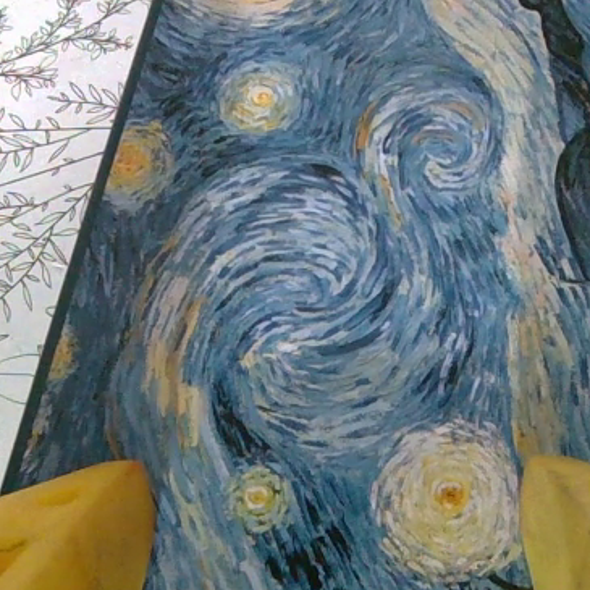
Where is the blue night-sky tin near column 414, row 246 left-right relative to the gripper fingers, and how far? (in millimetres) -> Right by 26 millimetres
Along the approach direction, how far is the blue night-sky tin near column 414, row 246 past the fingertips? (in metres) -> Around 0.102 metres
